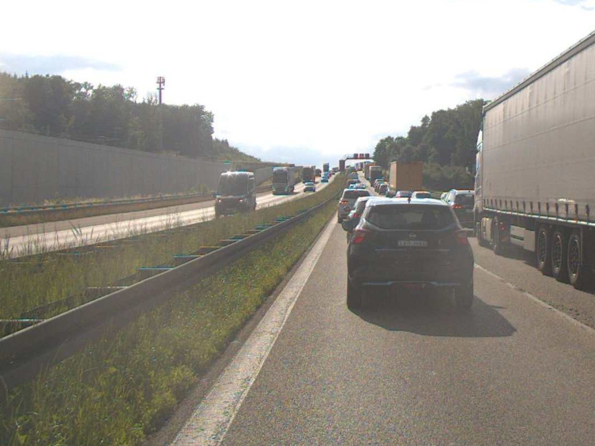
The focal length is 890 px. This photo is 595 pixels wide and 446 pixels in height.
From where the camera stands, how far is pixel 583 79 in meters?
14.3

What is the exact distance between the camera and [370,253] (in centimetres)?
1170

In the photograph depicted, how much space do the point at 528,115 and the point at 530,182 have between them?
1440 millimetres

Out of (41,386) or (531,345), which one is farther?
(531,345)

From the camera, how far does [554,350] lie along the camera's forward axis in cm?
888

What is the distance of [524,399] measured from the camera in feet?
22.0

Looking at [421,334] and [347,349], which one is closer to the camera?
[347,349]

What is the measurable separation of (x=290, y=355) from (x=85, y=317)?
2.82 m

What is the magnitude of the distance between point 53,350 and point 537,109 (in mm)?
14133

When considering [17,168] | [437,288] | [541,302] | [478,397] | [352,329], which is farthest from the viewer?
[17,168]

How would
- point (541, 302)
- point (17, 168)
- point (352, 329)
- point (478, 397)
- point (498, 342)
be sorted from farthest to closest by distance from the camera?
point (17, 168) > point (541, 302) > point (352, 329) > point (498, 342) > point (478, 397)

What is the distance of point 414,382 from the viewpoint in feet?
23.9

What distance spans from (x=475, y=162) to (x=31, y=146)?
50.3m

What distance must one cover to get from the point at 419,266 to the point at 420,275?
0.39 feet

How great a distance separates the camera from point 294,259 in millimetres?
19761

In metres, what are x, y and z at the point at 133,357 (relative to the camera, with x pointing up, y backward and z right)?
(-0.97, -6.89, -1.22)

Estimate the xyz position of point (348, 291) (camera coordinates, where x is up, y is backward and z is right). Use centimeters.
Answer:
(-103, -1420, 82)

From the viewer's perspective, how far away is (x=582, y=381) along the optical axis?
7.47 m

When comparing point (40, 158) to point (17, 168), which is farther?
point (40, 158)

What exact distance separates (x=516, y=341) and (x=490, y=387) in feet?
7.60

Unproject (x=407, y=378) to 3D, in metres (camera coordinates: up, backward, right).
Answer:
(-1.26, -7.54, 0.93)

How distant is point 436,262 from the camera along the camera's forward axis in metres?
11.6

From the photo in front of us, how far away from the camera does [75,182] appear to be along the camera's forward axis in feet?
268
